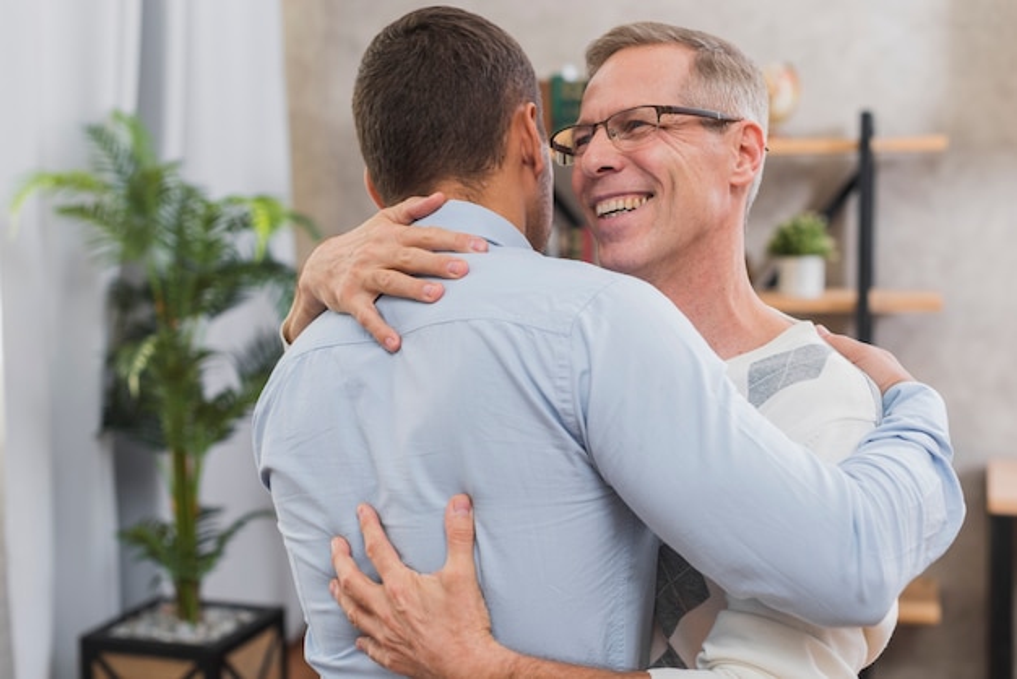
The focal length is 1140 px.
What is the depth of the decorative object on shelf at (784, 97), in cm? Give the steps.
Opposite edges: (767, 64), (775, 131)
Real size: about 20.5 cm
Size in pixels = sqrt((775 - 767)^2 + (131 - 64)^2) = 67 px
Distance = focal length * real size / size in pixels = 1140 * 20.5 / 67 = 348.8 cm
